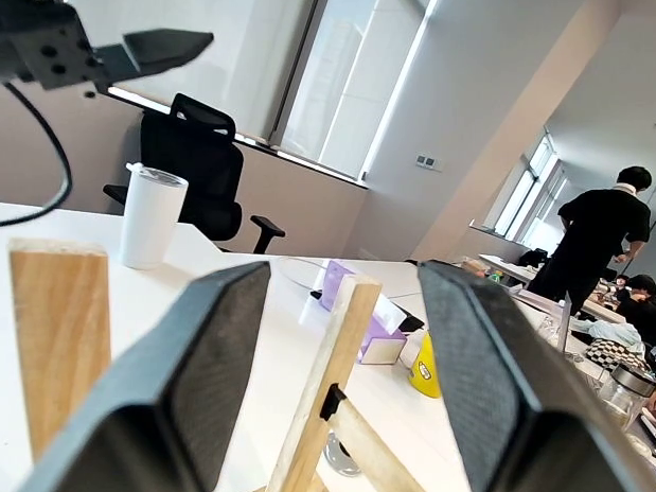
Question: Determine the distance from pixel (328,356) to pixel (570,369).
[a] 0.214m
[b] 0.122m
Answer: b

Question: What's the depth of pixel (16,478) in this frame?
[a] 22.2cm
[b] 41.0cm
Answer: a

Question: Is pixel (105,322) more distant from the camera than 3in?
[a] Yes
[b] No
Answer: a

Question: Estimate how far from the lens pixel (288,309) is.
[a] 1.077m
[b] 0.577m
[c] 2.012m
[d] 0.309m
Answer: b

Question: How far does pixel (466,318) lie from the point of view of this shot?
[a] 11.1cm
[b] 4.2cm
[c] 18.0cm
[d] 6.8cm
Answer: d

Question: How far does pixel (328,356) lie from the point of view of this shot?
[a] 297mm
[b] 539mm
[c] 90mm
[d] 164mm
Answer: d

